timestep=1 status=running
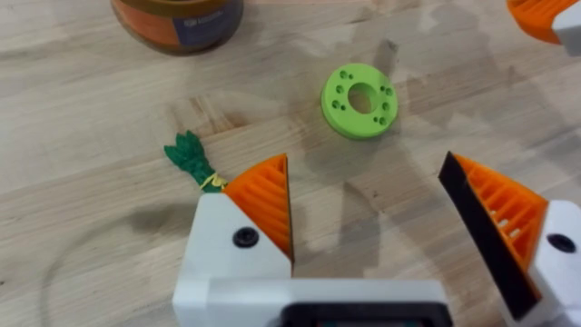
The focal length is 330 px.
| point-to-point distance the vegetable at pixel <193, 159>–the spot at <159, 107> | 0.072m |
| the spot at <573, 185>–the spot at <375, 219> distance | 0.289m |
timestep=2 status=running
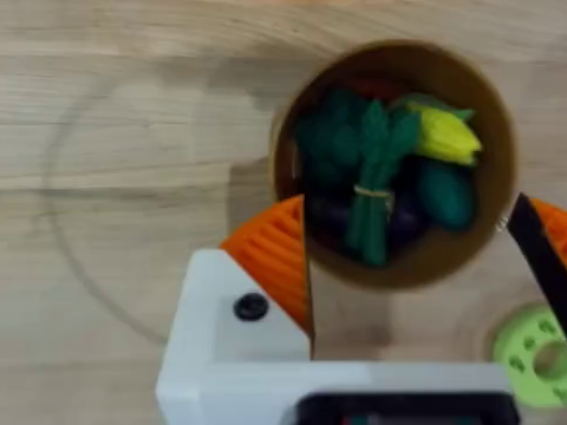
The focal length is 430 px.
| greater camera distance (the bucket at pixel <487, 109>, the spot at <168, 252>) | The spot at <168, 252> |
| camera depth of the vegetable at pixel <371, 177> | 0.264m |
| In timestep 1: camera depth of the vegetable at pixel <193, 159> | 0.321m |
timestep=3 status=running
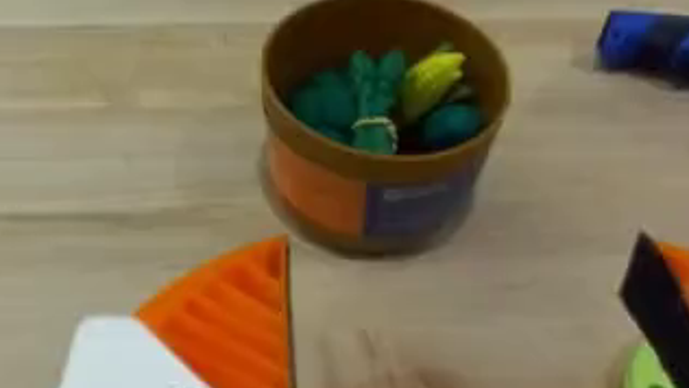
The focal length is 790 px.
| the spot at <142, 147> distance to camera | 0.498m |
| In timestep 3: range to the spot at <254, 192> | 0.504m |
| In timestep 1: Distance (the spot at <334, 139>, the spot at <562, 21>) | 0.215m |
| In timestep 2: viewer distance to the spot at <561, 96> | 0.333m |
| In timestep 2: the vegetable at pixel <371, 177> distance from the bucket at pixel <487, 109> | 0.084m |
